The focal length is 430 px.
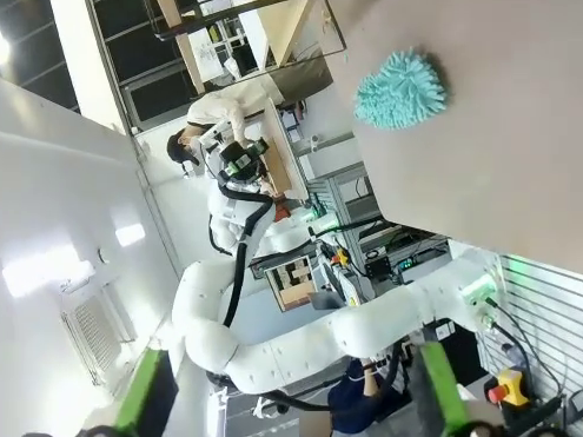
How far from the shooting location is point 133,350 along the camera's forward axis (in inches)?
130.96

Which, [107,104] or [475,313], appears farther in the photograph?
[107,104]

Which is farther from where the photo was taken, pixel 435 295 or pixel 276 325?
pixel 276 325

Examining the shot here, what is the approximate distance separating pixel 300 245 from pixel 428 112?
82.91 inches

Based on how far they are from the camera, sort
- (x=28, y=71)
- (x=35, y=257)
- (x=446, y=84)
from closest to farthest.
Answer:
(x=446, y=84) < (x=35, y=257) < (x=28, y=71)

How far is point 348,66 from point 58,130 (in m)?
3.292

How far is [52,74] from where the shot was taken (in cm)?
452.1

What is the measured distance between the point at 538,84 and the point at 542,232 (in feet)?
0.604

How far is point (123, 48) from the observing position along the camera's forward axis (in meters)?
5.114

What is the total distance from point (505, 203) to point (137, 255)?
13.996 ft

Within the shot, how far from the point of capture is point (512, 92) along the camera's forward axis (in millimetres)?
427

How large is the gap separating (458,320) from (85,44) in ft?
17.286

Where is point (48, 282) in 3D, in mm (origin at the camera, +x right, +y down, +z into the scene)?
(-1597, 404, 2483)

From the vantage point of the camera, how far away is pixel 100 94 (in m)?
4.800

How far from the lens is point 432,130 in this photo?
0.656 m

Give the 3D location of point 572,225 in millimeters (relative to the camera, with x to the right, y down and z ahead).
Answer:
(309, 5, 400)

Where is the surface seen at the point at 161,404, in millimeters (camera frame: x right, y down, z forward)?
(-39, 55, 116)

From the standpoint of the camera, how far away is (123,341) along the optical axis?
3209mm

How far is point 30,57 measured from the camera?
4.368m

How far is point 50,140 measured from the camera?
3.109 meters

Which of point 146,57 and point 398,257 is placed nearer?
point 398,257

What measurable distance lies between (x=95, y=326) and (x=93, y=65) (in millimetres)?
3393

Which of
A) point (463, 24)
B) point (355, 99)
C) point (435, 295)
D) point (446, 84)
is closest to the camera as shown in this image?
point (463, 24)
